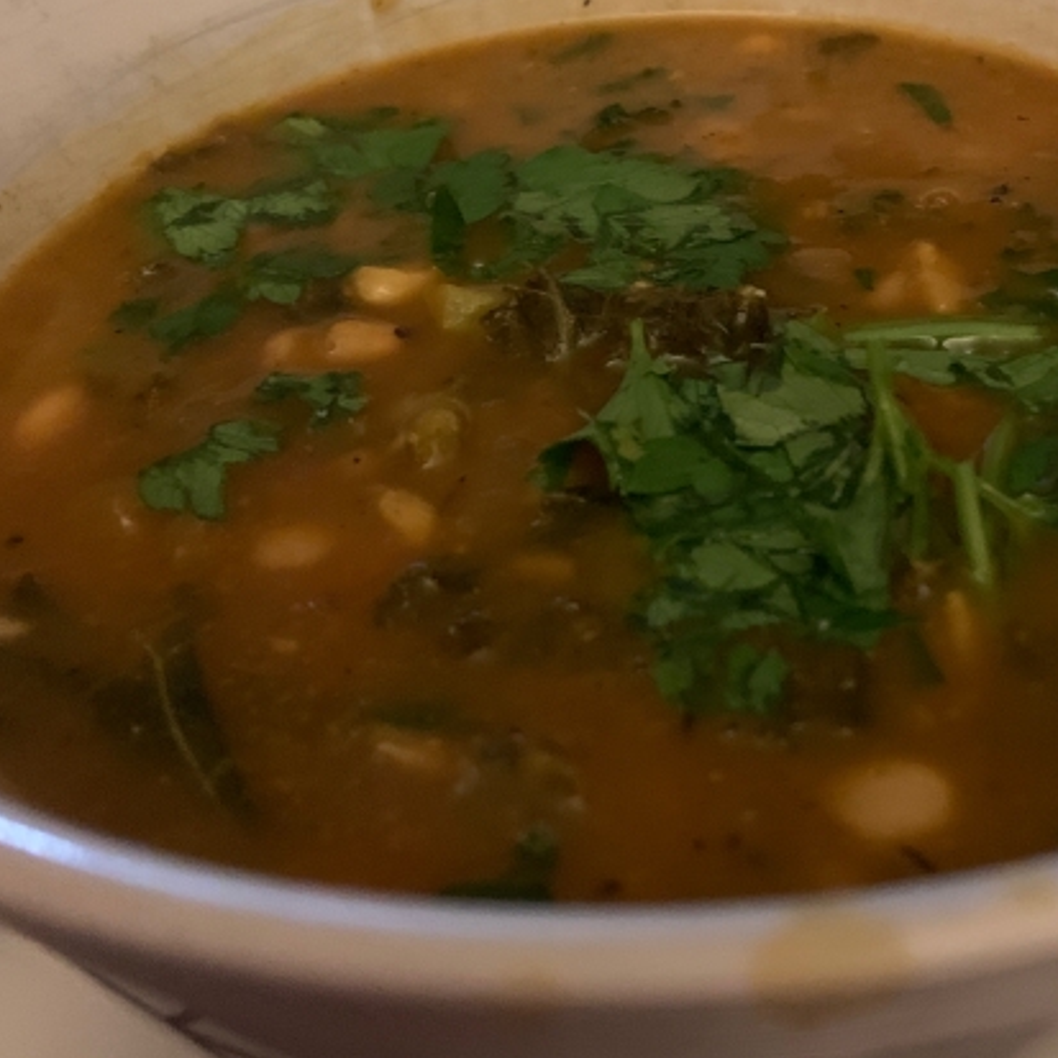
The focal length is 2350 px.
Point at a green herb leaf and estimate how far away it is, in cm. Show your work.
Position in the image: (193, 718)
Edges: (162, 639), (231, 810)
Size in the image = sqrt((231 - 162)^2 + (810 - 639)^2) = 184 px
Real size ≈ 1.6 cm
Depth = focal length * real size / size in the image = 2350 * 1.6 / 184 = 20.4 cm
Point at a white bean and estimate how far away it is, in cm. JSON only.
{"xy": [892, 800], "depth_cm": 18.6}
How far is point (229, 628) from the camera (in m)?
0.21
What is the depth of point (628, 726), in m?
0.19
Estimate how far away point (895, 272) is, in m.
0.24
